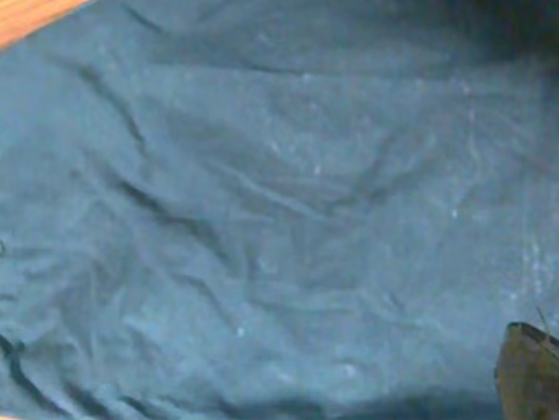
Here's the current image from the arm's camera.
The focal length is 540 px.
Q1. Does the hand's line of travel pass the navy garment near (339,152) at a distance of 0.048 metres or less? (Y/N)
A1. N

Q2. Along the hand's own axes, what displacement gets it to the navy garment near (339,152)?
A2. right 0.054 metres, then down 0.032 metres, then forward 0.181 metres

